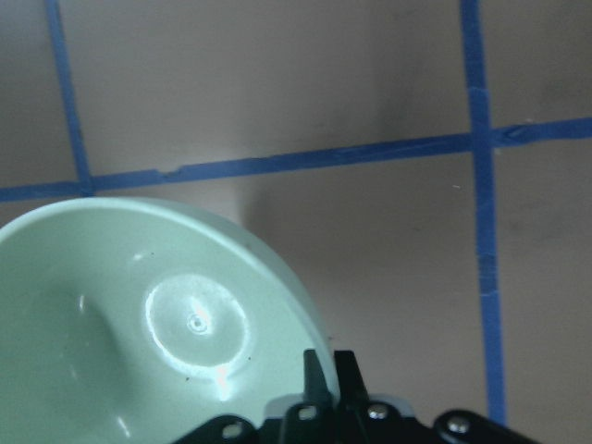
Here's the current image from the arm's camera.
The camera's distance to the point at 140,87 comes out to 26.3 centimeters.
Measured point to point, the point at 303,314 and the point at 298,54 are 15.3 centimeters apart.
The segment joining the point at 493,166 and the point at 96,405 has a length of 23.1 centimeters.
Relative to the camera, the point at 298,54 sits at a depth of 23.9 centimeters.
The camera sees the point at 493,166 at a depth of 22.7 centimeters.
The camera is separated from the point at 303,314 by 15.3 centimeters.
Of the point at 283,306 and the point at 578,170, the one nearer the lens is the point at 283,306.
